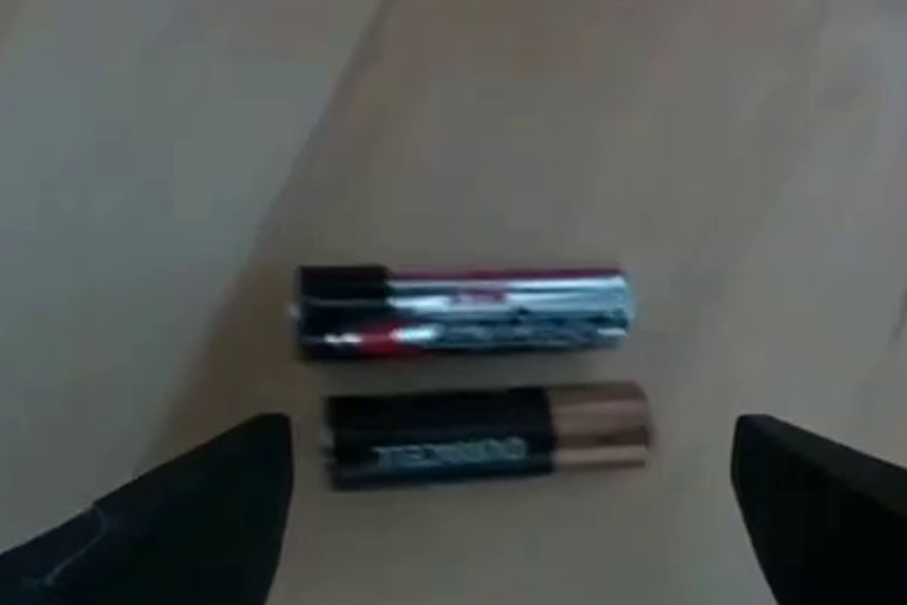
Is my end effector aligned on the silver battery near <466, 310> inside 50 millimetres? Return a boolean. True
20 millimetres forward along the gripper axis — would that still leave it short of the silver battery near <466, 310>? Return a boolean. False
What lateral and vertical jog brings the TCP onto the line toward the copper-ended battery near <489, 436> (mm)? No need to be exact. 3 left, 2 up
